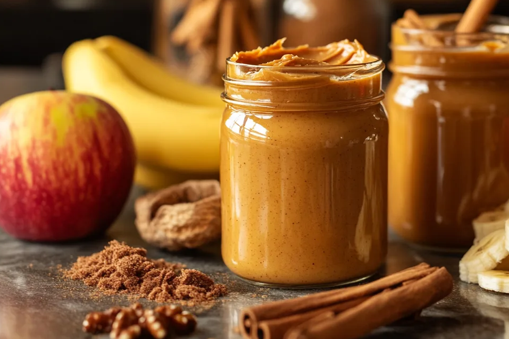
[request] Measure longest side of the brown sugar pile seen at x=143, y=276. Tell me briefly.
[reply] That's around 7.7 cm.
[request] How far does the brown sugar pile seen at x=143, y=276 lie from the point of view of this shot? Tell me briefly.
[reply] I'd say 65.7 cm.
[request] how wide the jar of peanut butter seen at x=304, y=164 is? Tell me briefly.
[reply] Close to 8.0 cm.
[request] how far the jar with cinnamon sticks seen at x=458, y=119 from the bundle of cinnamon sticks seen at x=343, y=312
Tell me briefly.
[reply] I get 16.2 cm.
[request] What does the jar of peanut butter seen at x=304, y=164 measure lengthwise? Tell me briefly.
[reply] Around 11.8 cm, longest side.
